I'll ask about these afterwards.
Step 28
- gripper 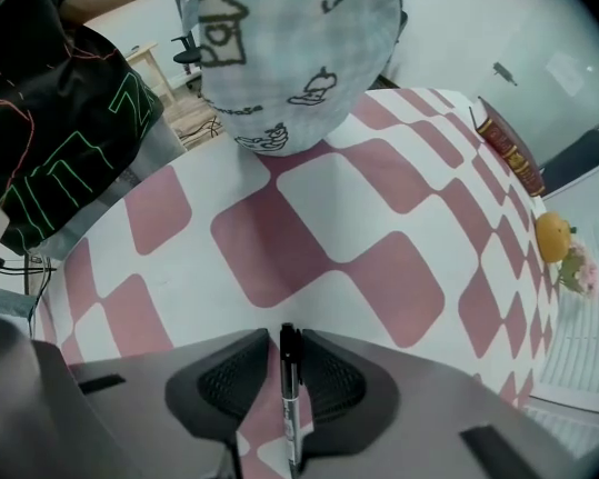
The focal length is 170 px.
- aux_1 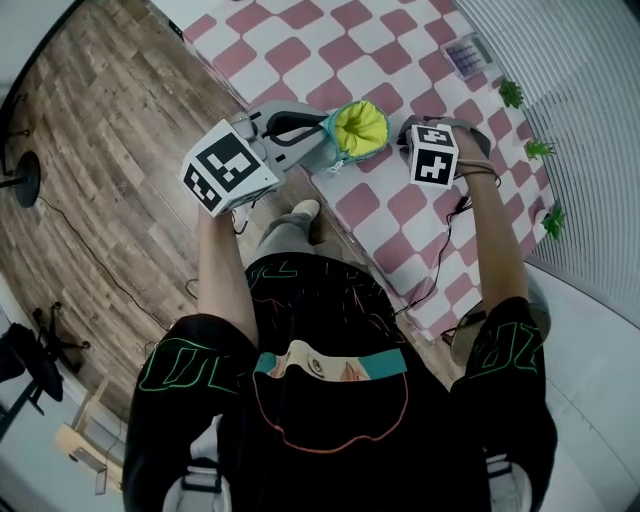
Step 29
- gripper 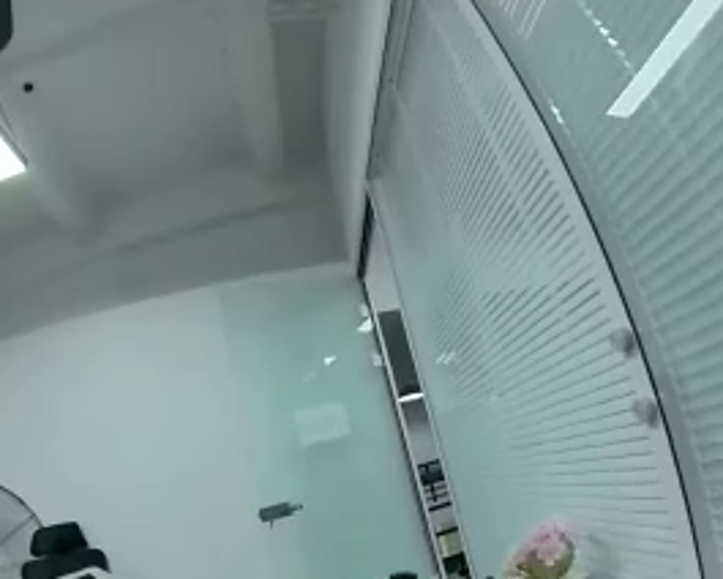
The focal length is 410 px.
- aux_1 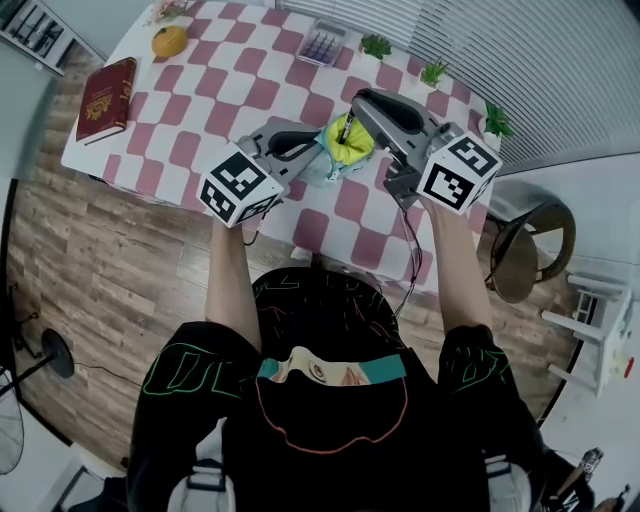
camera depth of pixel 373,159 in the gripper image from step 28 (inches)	6.1
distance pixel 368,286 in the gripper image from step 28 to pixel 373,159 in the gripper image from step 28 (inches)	4.8
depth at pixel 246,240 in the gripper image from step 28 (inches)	4.8
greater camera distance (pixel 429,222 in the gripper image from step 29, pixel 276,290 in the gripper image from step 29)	pixel 276,290 in the gripper image from step 29
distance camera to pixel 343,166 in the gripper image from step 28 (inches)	5.8
